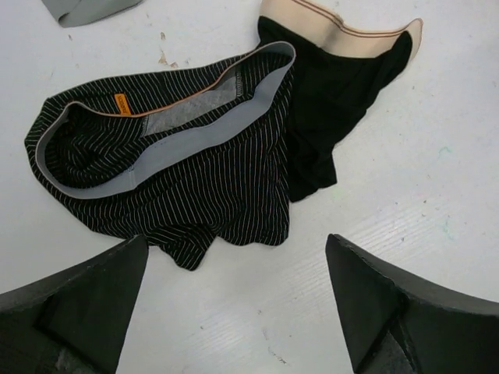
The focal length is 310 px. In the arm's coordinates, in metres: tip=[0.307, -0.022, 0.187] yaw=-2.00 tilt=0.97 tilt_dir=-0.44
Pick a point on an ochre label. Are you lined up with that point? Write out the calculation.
Ochre label: at (120, 97)
Going straight down, the gripper lands at: (241, 234)
Gap right in the picture ≈ -0.128 m
Gap up in the picture ≈ 0.143 m
Picture right, in the arm's axes = (cos(yaw), sin(yaw)) = (cos(-2.00), sin(-2.00)) = (-0.416, -0.909)
Picture up, in the arm's axes = (-sin(yaw), cos(yaw)) = (0.909, -0.416)
Move = gap right × picture right + gap up × picture up = -0.128 × (-0.416, -0.909) + 0.143 × (0.909, -0.416) = (0.183, 0.057) m
Target = tip + move = (0.307, -0.022) + (0.183, 0.057) = (0.490, 0.035) m
Distance to move = √(0.183² + 0.057²) = 0.192 m
Lined up (within 0.02 m)? 0.192 ≥ 0.02, so no
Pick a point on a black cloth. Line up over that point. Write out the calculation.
Black cloth: at (335, 87)
Going straight down, the gripper lands at: (241, 234)
Gap right in the picture ≈ 0.104 m
Gap up in the picture ≈ 0.162 m
Picture right, in the arm's axes = (cos(yaw), sin(yaw)) = (cos(-2.00), sin(-2.00)) = (-0.416, -0.909)
Picture up, in the arm's axes = (-sin(yaw), cos(yaw)) = (0.909, -0.416)
Move = gap right × picture right + gap up × picture up = 0.104 × (-0.416, -0.909) + 0.162 × (0.909, -0.416) = (0.104, -0.162) m
Target = tip + move = (0.307, -0.022) + (0.104, -0.162) = (0.411, -0.184) m
Distance to move = √(0.104² + (-0.162)²) = 0.193 m
Lined up before moving (within 0.02 m)? 0.193 ≥ 0.02, so no
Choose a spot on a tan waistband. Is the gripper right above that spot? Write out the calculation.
Tan waistband: at (314, 22)
Going straight down, the gripper lands at: (241, 234)
Gap right in the picture ≈ 0.074 m
Gap up in the picture ≈ 0.214 m
Picture right, in the arm's axes = (cos(yaw), sin(yaw)) = (cos(-2.00), sin(-2.00)) = (-0.416, -0.909)
Picture up, in the arm's axes = (-sin(yaw), cos(yaw)) = (0.909, -0.416)
Move = gap right × picture right + gap up × picture up = 0.074 × (-0.416, -0.909) + 0.214 × (0.909, -0.416) = (0.164, -0.156) m
Target = tip + move = (0.307, -0.022) + (0.164, -0.156) = (0.471, -0.178) m
Distance to move = √(0.164² + (-0.156)²) = 0.226 m
Lined up (within 0.02 m)? 0.226 ≥ 0.02, so no
